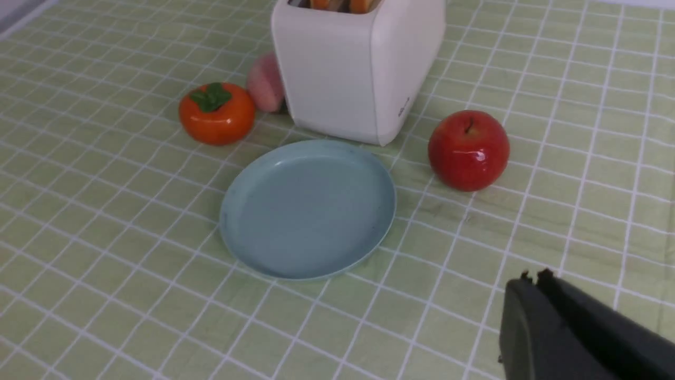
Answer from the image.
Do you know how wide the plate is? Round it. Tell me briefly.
Approximately 19 centimetres.

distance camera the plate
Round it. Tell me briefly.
52 centimetres, roughly.

